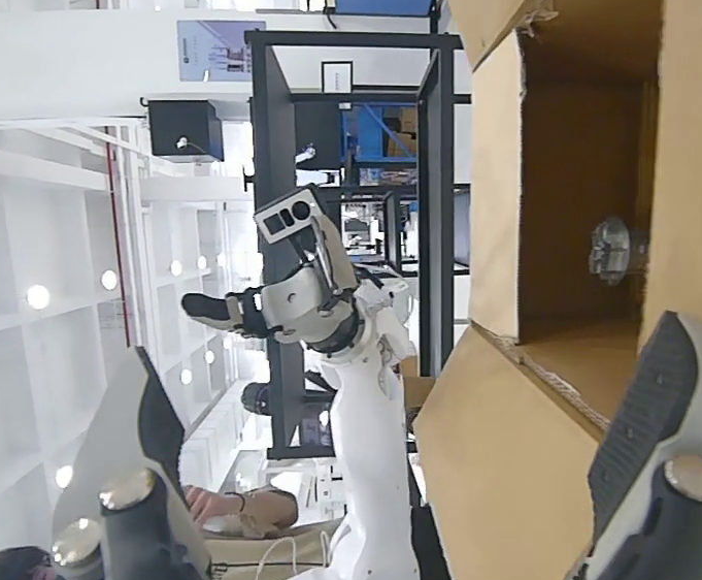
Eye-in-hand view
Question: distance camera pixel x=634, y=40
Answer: Maybe 323 millimetres.

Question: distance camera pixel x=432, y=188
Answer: Maybe 1072 millimetres.

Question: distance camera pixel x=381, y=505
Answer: Maybe 567 millimetres.

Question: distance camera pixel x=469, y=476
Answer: Maybe 321 millimetres.

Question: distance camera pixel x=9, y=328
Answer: Maybe 4191 millimetres.

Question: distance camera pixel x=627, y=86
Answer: Maybe 412 millimetres.

